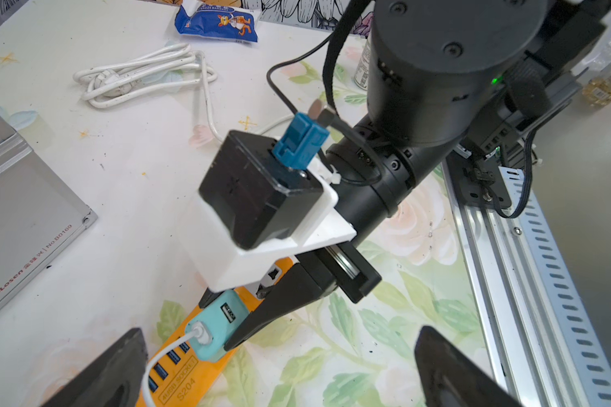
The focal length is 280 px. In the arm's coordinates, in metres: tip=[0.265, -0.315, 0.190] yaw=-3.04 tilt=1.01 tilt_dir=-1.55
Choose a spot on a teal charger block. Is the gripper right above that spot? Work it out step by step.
Teal charger block: pixel (225, 313)
Going straight down, the gripper lands at: (260, 357)
Gap right in the image ≈ -0.028 m
Gap up in the image ≈ 0.022 m
Image right, in the arm's axes = (cos(yaw), sin(yaw)) = (cos(-3.04), sin(-3.04)) = (-0.995, -0.101)
Image up, in the arm's axes = (-sin(yaw), cos(yaw)) = (0.101, -0.995)
Move = gap right × image right + gap up × image up = -0.028 × (-0.995, -0.101) + 0.022 × (0.101, -0.995) = (0.030, -0.019) m
Goal = tip + move = (0.265, -0.315) + (0.030, -0.019) = (0.295, -0.334) m
Distance to move = √(0.030² + (-0.019)²) = 0.036 m
Lined up (within 0.02 m)? 0.036 ≥ 0.02, so no
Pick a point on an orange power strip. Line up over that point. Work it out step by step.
Orange power strip: pixel (182, 376)
Going straight down, the gripper lands at: (260, 357)
Gap right in the image ≈ -0.062 m
Gap up in the image ≈ -0.012 m
Image right, in the arm's axes = (cos(yaw), sin(yaw)) = (cos(-3.04), sin(-3.04)) = (-0.995, -0.101)
Image up, in the arm's axes = (-sin(yaw), cos(yaw)) = (0.101, -0.995)
Move = gap right × image right + gap up × image up = -0.062 × (-0.995, -0.101) + (-0.012) × (0.101, -0.995) = (0.060, 0.018) m
Goal = tip + move = (0.265, -0.315) + (0.060, 0.018) = (0.325, -0.297) m
Distance to move = √(0.060² + 0.018²) = 0.063 m
Lined up to begin with (within 0.02 m)? 0.063 ≥ 0.02, so no
